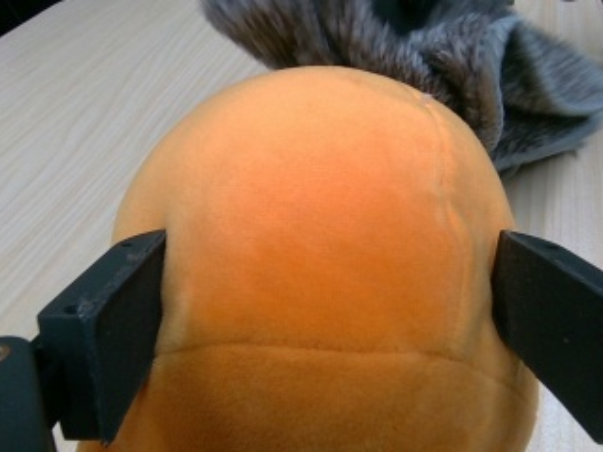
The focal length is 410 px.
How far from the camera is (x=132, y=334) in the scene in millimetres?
71

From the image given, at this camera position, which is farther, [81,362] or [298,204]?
[298,204]

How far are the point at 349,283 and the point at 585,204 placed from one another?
168 millimetres

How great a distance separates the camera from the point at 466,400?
81mm

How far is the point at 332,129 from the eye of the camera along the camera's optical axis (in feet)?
0.286

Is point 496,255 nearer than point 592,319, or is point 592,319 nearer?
point 592,319

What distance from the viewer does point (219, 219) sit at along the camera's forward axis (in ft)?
0.273

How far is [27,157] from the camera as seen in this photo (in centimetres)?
28.4

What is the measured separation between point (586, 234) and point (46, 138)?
0.341 metres

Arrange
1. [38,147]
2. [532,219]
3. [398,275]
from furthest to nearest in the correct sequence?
[38,147]
[532,219]
[398,275]

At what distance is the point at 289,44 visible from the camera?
133 mm

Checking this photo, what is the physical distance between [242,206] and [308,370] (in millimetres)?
34

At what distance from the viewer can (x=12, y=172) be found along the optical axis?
27.5 cm

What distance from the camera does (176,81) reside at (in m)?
0.324

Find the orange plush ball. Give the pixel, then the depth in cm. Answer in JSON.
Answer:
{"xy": [321, 245], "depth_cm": 8.1}

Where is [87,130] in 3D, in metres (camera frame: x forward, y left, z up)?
(0.296, 0.157, 0.070)

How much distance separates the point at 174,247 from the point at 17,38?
50.4 centimetres

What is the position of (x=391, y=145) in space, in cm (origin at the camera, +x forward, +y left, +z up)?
(8.7, -1.9, 1.7)
